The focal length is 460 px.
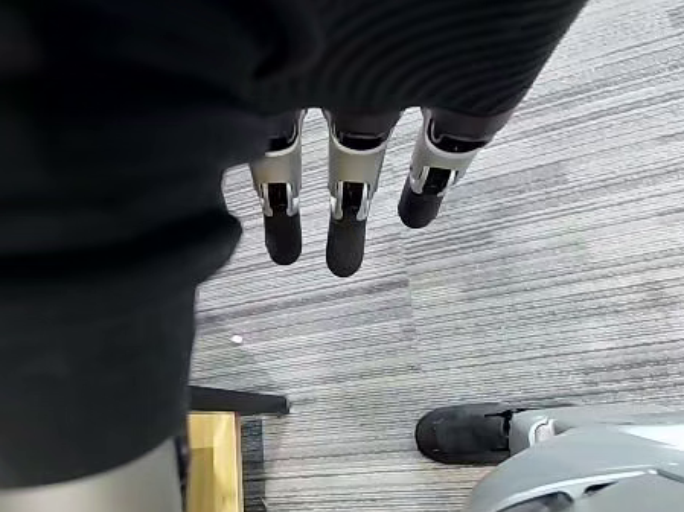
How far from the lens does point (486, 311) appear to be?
545mm

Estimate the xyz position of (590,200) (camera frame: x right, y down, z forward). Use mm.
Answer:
(284, -63, 552)

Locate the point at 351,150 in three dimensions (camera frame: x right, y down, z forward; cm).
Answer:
(0.2, -3.0, 13.4)

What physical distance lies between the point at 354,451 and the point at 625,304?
344mm

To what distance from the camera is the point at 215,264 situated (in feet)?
0.197

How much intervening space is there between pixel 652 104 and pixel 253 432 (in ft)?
2.044

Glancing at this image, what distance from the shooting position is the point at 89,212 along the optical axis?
43 millimetres

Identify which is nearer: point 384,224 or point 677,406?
point 677,406

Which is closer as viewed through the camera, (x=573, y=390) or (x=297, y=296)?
(x=573, y=390)

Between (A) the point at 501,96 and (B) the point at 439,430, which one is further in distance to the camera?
(B) the point at 439,430

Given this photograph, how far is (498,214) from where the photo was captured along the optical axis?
57.5 cm

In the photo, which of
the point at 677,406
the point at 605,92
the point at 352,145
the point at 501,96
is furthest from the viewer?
the point at 605,92

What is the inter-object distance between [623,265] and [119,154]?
583 millimetres

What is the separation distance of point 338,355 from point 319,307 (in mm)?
70

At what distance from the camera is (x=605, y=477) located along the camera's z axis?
129mm

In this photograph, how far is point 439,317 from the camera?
55.7 centimetres

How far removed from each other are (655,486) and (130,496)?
0.116 meters

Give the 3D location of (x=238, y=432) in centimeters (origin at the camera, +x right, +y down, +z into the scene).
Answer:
(-11.9, 20.1, 50.8)

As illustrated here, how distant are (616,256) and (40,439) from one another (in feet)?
1.924

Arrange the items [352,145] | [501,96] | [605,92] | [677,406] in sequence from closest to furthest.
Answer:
[501,96] < [352,145] < [677,406] < [605,92]

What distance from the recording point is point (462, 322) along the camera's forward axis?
1.799 feet

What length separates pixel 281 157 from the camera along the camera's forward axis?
0.124 meters

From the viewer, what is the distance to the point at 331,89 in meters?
0.072
